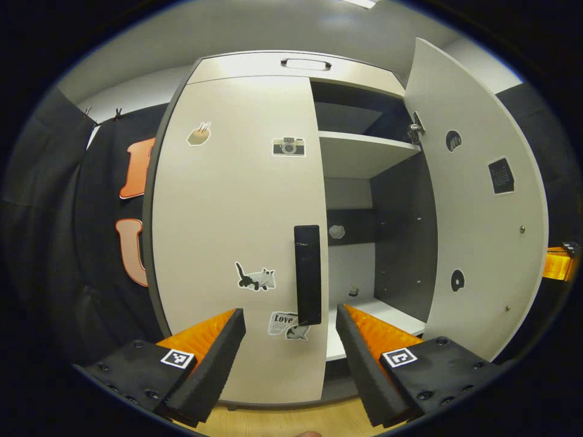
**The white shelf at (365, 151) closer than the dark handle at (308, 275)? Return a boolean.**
False

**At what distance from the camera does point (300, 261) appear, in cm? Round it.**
22 centimeters.

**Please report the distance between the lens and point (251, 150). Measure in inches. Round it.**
11 inches.

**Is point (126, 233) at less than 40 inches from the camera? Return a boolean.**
True

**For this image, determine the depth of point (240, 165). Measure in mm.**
264 millimeters.

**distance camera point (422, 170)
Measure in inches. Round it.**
14 inches.

